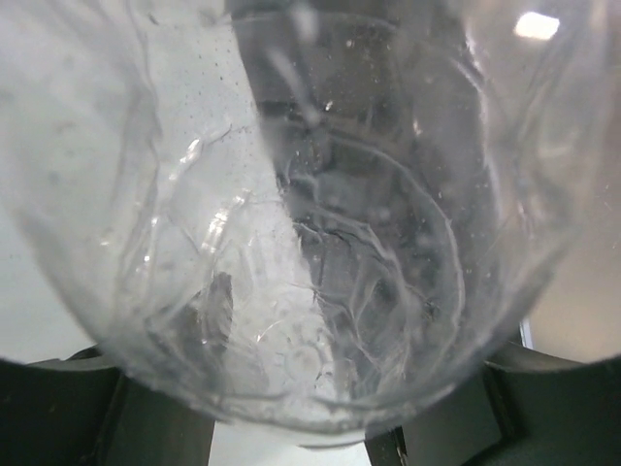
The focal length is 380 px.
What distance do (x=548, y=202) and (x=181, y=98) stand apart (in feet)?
1.004

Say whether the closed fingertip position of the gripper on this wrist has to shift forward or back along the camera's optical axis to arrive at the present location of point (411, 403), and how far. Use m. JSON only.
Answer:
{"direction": "back", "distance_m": 0.041}

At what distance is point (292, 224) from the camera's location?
0.231m

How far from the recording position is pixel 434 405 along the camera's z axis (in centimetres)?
8.8

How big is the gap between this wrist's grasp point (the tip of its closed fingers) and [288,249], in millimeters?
83

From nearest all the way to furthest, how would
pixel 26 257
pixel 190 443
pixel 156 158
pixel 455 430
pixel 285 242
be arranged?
pixel 455 430, pixel 190 443, pixel 26 257, pixel 156 158, pixel 285 242

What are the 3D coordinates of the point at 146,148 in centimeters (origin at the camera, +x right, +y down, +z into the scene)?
(-9.1, -4.8, 20.5)

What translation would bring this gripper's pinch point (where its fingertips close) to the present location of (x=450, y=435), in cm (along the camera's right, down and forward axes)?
(3.0, 2.4, -7.1)

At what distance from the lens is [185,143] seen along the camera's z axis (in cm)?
21.0

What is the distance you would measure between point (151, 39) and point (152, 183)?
7.5 cm

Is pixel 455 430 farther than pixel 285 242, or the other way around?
pixel 285 242

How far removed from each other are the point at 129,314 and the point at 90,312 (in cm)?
2.0

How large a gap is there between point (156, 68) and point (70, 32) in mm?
41

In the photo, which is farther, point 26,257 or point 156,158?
point 156,158

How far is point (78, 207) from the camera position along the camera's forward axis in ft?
0.636

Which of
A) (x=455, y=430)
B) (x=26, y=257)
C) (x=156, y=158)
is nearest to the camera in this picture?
(x=455, y=430)

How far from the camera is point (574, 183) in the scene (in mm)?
337

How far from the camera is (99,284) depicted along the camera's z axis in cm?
19.7

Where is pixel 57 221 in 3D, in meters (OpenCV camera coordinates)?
(-0.130, -0.007, 0.191)

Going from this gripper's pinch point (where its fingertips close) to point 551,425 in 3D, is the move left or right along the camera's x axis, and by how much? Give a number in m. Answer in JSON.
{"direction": "right", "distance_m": 0.034}

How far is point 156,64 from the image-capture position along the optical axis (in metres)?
0.200

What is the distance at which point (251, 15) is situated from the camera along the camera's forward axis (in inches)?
8.50

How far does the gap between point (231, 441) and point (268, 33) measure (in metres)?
0.245

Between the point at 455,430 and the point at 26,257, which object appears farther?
the point at 26,257

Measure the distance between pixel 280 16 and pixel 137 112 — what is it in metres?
0.101

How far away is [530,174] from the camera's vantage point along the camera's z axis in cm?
32.7

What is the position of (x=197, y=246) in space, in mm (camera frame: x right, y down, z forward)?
(-65, 6, 211)
